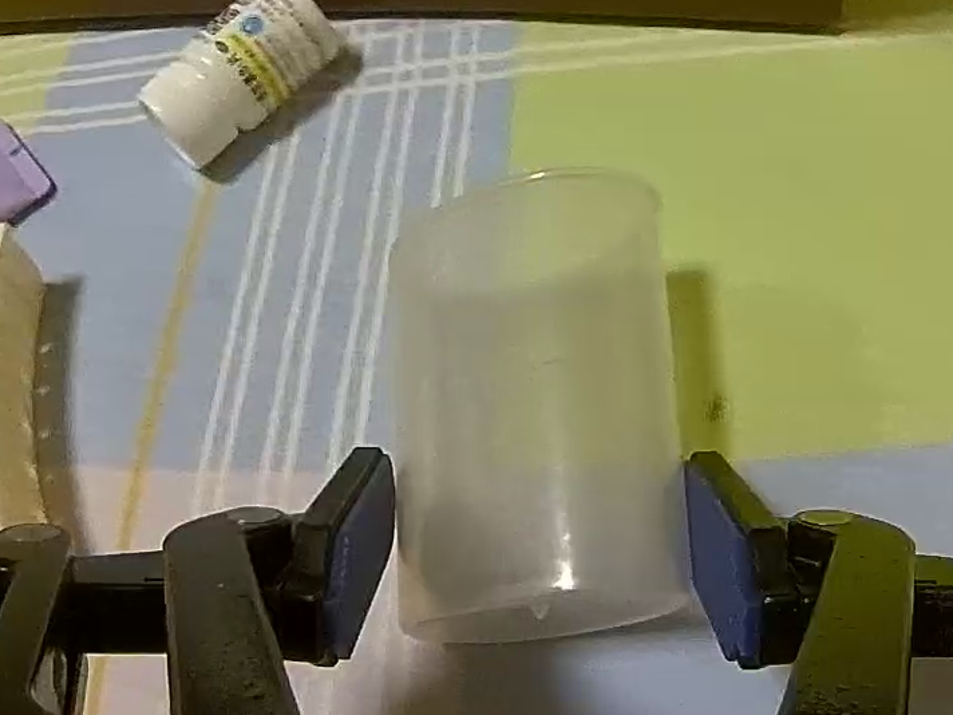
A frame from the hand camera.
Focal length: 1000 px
For the cup, the width is 3.9 centimetres.
The longest side of the cup is approximately 6.5 centimetres.
